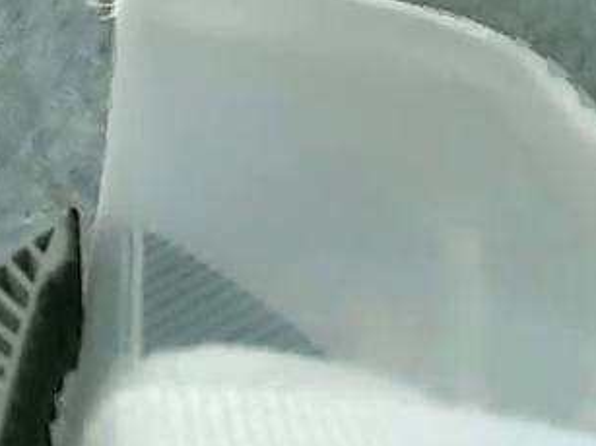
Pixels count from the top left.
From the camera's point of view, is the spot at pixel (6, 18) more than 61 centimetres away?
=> no
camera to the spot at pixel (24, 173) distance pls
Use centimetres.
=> 25.3 centimetres
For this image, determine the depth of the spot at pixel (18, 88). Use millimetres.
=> 251 millimetres
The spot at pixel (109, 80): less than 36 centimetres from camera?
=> yes
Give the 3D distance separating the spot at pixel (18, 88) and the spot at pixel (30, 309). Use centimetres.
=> 15.6 centimetres
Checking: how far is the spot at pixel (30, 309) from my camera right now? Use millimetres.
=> 112 millimetres
